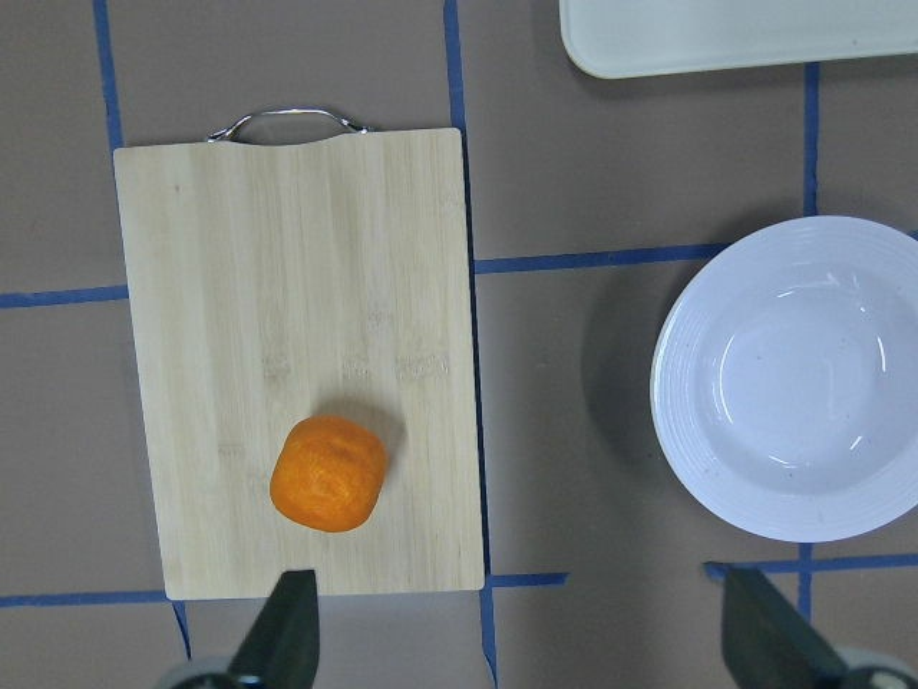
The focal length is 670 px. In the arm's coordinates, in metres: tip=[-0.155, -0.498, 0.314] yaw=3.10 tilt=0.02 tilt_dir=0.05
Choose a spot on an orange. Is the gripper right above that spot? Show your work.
Orange: pixel (330, 472)
Spot straight below the gripper: (494, 374)
Offset right in the picture ≈ -0.104 m
Offset up in the picture ≈ -0.049 m
Picture right, in the arm's axes = (cos(yaw), sin(yaw)) = (cos(3.10), sin(3.10)) = (-0.999, 0.042)
Picture up, in the arm's axes = (-sin(yaw), cos(yaw)) = (-0.042, -0.999)
Move = offset right × picture right + offset up × picture up = -0.104 × (-0.999, 0.042) + (-0.049) × (-0.042, -0.999) = (0.106, 0.045) m
New position = tip + move = (-0.155, -0.498) + (0.106, 0.045) = (-0.049, -0.453) m
Distance to move = √(0.106² + 0.045²) = 0.115 m
Lined up (within 0.02 m)? 0.115 ≥ 0.02, so no
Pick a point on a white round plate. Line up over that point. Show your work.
White round plate: pixel (785, 372)
Spot straight below the gripper: (494, 374)
Offset right in the picture ≈ 0.206 m
Offset up in the picture ≈ 0.000 m
Picture right, in the arm's axes = (cos(yaw), sin(yaw)) = (cos(3.10), sin(3.10)) = (-0.999, 0.042)
Picture up, in the arm's axes = (-sin(yaw), cos(yaw)) = (-0.042, -0.999)
Move = offset right × picture right + offset up × picture up = 0.206 × (-0.999, 0.042) + 0.000 × (-0.042, -0.999) = (-0.206, 0.009) m
New position = tip + move = (-0.155, -0.498) + (-0.206, 0.009) = (-0.361, -0.489) m
Distance to move = √((-0.206)² + 0.009²) = 0.206 m
Lined up already (within 0.02 m)? 0.206 ≥ 0.02, so no
